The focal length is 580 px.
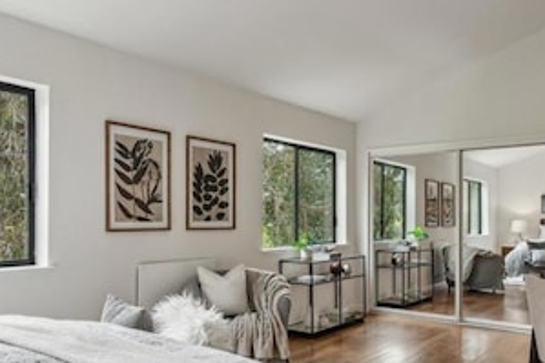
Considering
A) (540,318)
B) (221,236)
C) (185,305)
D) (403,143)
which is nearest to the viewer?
(540,318)

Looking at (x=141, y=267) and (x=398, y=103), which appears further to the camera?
(x=398, y=103)

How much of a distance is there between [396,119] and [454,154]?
0.76 metres

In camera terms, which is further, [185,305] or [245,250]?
[245,250]

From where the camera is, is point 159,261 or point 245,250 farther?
point 245,250

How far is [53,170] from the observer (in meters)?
3.60

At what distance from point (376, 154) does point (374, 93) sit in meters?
0.80

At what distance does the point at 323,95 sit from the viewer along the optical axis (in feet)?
19.6

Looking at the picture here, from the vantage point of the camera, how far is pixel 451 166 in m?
6.34

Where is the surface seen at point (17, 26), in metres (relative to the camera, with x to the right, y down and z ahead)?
(-1.58, -0.95, 3.48)

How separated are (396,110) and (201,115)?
2.68 meters

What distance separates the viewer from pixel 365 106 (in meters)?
6.62

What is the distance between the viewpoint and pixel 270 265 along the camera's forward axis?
559cm

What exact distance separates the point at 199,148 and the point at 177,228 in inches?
28.3

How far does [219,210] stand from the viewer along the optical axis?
500cm

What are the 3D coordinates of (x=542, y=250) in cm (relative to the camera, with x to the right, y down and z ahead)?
(258, 68, 585)

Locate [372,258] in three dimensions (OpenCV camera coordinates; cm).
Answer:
(115, 91, 686)

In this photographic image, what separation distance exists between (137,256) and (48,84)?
137cm

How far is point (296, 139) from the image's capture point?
6034 millimetres

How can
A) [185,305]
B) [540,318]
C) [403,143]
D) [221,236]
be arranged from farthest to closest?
[403,143]
[221,236]
[185,305]
[540,318]

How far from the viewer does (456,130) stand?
624cm

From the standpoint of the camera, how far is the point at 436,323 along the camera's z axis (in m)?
6.13

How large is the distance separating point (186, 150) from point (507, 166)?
3350 millimetres
